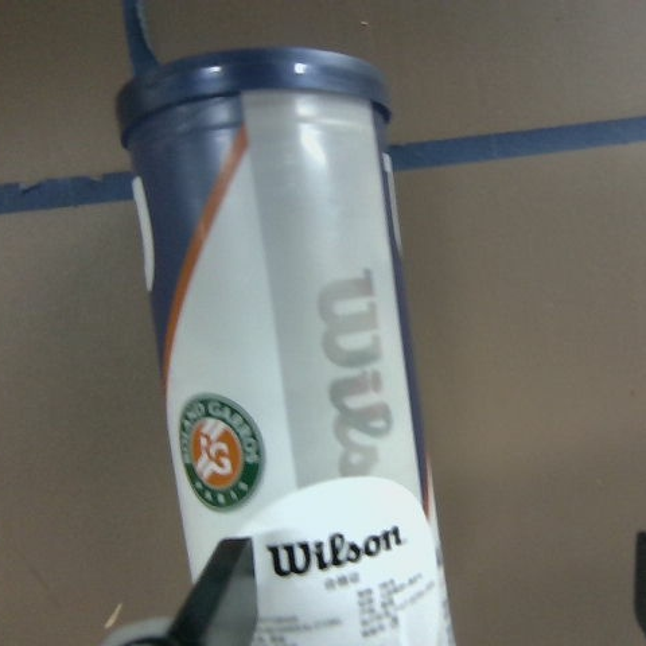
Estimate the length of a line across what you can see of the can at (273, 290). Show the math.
Physical span ~ 12.2 cm
Opposite edges: (246, 50), (306, 569)
Apparent span = sqrt((306 - 246)**2 + (569 - 50)**2) = 522 px
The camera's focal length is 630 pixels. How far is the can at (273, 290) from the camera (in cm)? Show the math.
Distance from the camera = focal length * physical span / apparent span = 630 * 12.2 / 522 = 14.7 cm
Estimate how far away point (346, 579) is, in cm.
15.1
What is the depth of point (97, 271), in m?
0.210
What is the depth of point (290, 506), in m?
0.149
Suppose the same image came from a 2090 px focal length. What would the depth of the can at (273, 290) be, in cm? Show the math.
Distance from the camera = focal length * physical span / apparent span = 2090 * 12.2 / 522 = 48.8 cm
